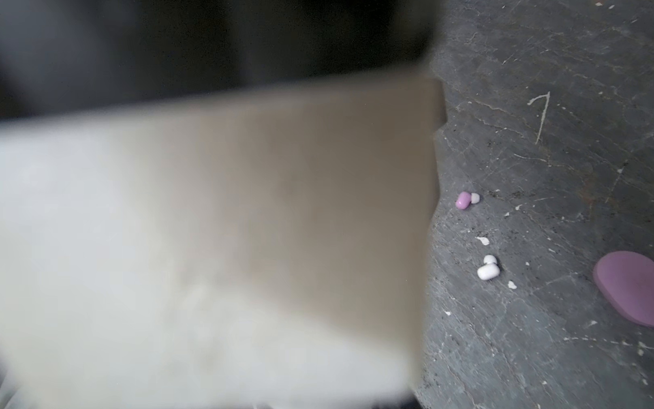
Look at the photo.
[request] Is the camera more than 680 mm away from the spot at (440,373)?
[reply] No.
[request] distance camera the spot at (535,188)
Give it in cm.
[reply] Approximately 32.6 cm.
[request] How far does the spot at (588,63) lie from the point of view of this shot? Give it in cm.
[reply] Approximately 34.6 cm.
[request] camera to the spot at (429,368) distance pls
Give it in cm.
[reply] Approximately 31.3 cm.
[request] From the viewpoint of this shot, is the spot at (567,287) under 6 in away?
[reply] No.
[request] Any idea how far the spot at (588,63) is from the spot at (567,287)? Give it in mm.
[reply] Approximately 256 mm.
